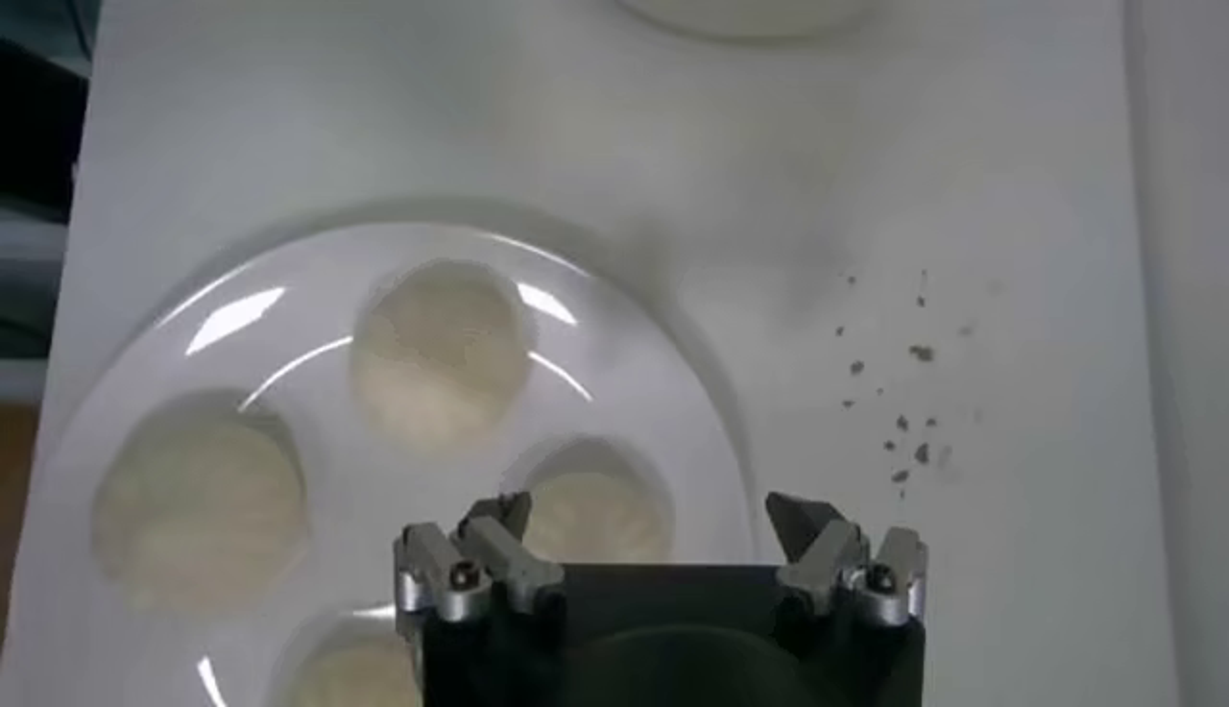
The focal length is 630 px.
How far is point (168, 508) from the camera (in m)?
0.25
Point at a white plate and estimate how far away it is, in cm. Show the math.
Position in the image: (254, 339)
Edge pixels: (275, 250), (380, 603)
Apparent size = √((380 - 275)² + (603 - 250)²) = 368 px
True size ≈ 17.6 cm
Distance = focal length · true size / apparent size = 630 · 17.6 / 368 = 30.1 cm
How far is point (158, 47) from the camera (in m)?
0.32
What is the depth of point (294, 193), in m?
0.32
